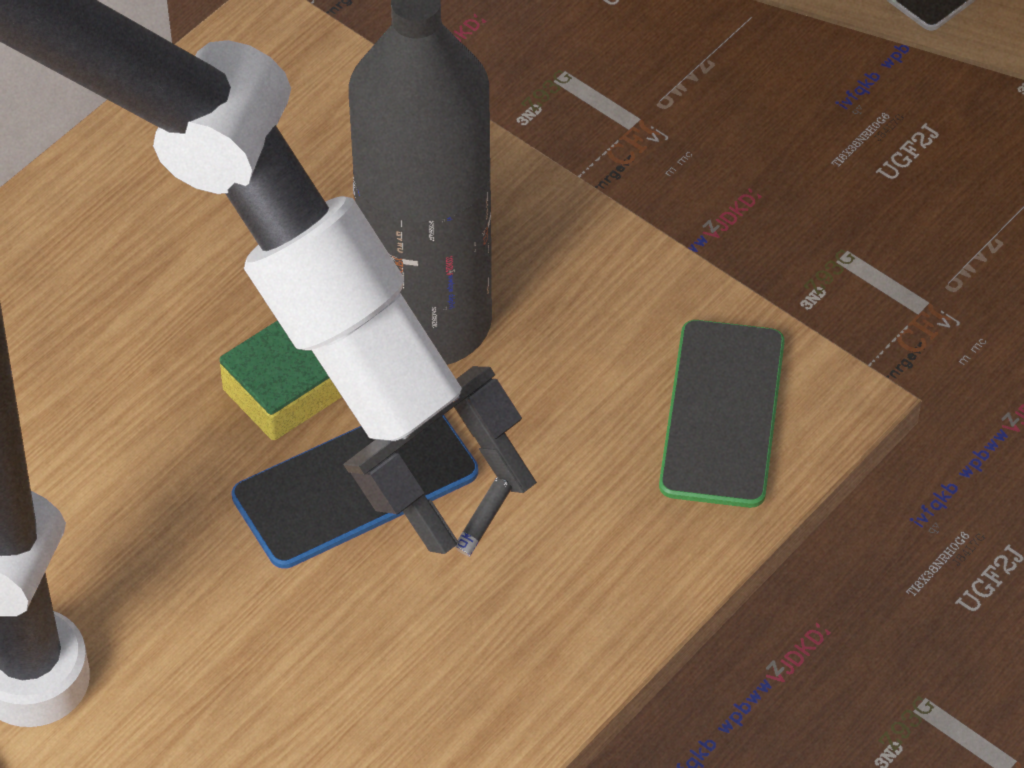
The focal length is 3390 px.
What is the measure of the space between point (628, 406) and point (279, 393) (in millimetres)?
232

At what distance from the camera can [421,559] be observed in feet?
7.160

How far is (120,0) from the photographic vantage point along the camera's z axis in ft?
8.501

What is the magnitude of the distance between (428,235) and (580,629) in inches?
10.56

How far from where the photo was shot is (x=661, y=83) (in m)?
3.550

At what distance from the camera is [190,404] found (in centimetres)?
225.6

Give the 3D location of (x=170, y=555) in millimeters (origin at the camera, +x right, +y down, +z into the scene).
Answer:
(-220, 110, 2185)

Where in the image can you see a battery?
(483, 516)

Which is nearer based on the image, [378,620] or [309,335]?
[309,335]

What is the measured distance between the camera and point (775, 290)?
11.113 feet

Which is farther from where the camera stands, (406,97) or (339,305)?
(406,97)

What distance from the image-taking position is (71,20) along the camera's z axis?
1642mm

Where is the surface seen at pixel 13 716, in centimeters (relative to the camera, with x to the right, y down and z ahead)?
(-30.8, 20.5, 209.7)

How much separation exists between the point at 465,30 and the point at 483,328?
4.467ft

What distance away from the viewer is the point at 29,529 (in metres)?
1.975

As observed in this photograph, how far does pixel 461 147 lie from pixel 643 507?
27.5 centimetres

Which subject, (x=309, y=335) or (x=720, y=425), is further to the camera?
(x=720, y=425)

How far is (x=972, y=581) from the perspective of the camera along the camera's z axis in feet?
10.441
